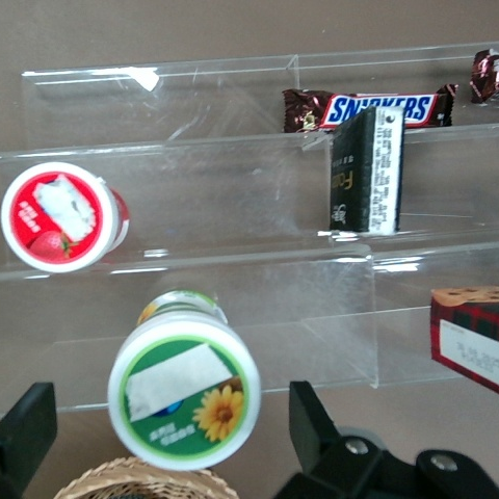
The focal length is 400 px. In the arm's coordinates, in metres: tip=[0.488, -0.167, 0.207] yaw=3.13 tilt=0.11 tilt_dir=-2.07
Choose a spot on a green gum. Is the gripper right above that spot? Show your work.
Green gum: pixel (184, 390)
Going straight down, the gripper lands at: (174, 387)
Offset right in the picture ~ 0.004 m
Offset up in the picture ~ 0.005 m
Picture right, in the arm's axes = (cos(yaw), sin(yaw)) = (cos(3.13), sin(3.13)) = (-1.000, 0.012)
Picture up, in the arm's axes = (-sin(yaw), cos(yaw)) = (-0.012, -1.000)
Move = offset right * picture right + offset up * picture up = 0.004 * (-1.000, 0.012) + 0.005 * (-0.012, -1.000) = (-0.004, -0.005) m
New position = tip + move = (0.488, -0.167) + (-0.004, -0.005) = (0.484, -0.172) m
Distance to move = sqrt((-0.004)**2 + (-0.005)**2) = 0.006 m
Lined up (within 0.02 m)? 0.006 < 0.02, so yes
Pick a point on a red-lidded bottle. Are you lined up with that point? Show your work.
Red-lidded bottle: pixel (59, 216)
Going straight down, the gripper lands at: (174, 387)
Offset right in the picture ~ -0.055 m
Offset up in the picture ~ 0.069 m
Picture right, in the arm's axes = (cos(yaw), sin(yaw)) = (cos(3.13), sin(3.13)) = (-1.000, 0.012)
Picture up, in the arm's axes = (-sin(yaw), cos(yaw)) = (-0.012, -1.000)
Move = offset right * picture right + offset up * picture up = -0.055 * (-1.000, 0.012) + 0.069 * (-0.012, -1.000) = (0.054, -0.070) m
New position = tip + move = (0.488, -0.167) + (0.054, -0.070) = (0.542, -0.237) m
Distance to move = sqrt(0.054**2 + (-0.070)**2) = 0.088 m
Lined up (within 0.02 m)? 0.088 >= 0.02, so no
